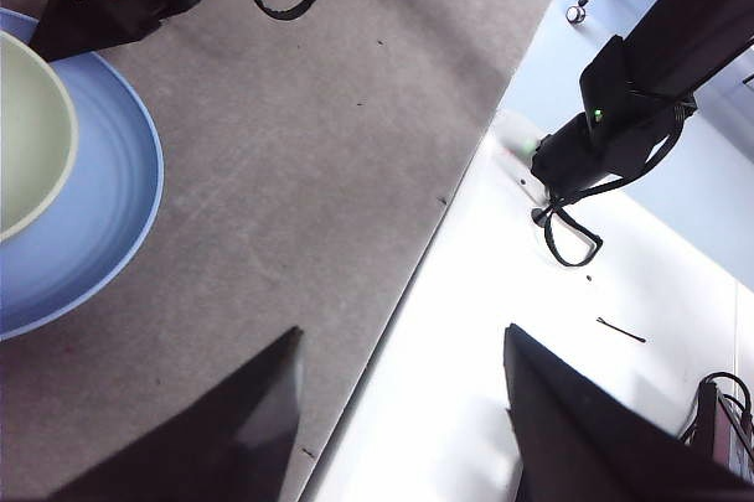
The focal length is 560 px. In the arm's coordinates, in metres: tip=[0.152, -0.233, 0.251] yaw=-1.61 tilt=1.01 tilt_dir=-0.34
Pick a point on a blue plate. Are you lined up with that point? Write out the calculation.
Blue plate: at (56, 264)
Where the gripper would land if it went straight down: (220, 482)
Offset right in the image: about -0.106 m
Offset up in the image: about 0.097 m
Image right, in the arm's axes = (cos(yaw), sin(yaw)) = (cos(-1.61), sin(-1.61)) = (-0.039, -0.999)
Image up, in the arm's axes = (-sin(yaw), cos(yaw)) = (0.999, -0.039)
Move = offset right * image right + offset up * image up = -0.106 * (-0.039, -0.999) + 0.097 * (0.999, -0.039) = (0.101, 0.102) m
New position = tip + move = (0.152, -0.233) + (0.101, 0.102) = (0.253, -0.131) m
Distance to move = sqrt(0.101^2 + 0.102^2) = 0.144 m
Lined up (within 0.02 m)? 0.144 >= 0.02, so no
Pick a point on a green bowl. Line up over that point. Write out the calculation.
Green bowl: at (37, 109)
Where the gripper would land if it went straight down: (220, 482)
Offset right in the image: about -0.135 m
Offset up in the image: about 0.168 m
Image right, in the arm's axes = (cos(yaw), sin(yaw)) = (cos(-1.61), sin(-1.61)) = (-0.039, -0.999)
Image up, in the arm's axes = (-sin(yaw), cos(yaw)) = (0.999, -0.039)
Move = offset right * image right + offset up * image up = -0.135 * (-0.039, -0.999) + 0.168 * (0.999, -0.039) = (0.173, 0.128) m
New position = tip + move = (0.152, -0.233) + (0.173, 0.128) = (0.325, -0.105) m
Distance to move = sqrt(0.173^2 + 0.128^2) = 0.215 m
Lined up already (within 0.02 m)? 0.215 >= 0.02, so no
